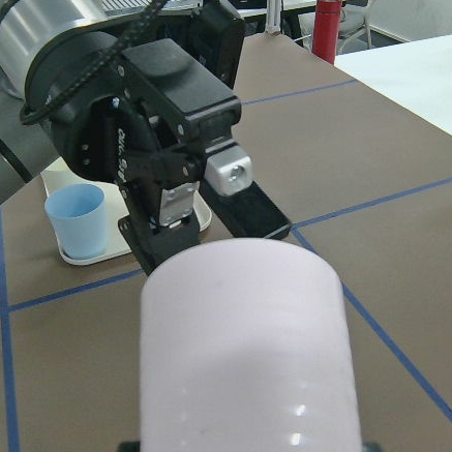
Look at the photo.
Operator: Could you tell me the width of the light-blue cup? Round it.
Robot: 7 centimeters
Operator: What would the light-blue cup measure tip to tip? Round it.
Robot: 10 centimeters
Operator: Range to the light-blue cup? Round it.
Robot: 67 centimeters
